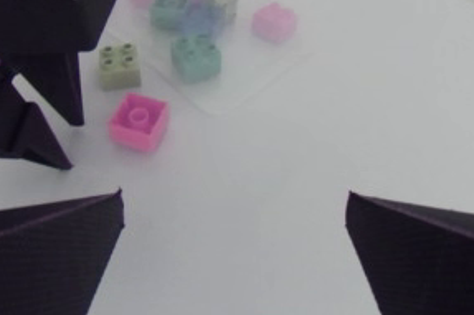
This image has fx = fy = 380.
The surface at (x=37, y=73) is five centimetres above the table.
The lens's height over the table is twenty-one centimetres.
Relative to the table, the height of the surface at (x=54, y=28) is thirteen centimetres.
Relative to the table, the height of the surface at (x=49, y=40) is twelve centimetres.
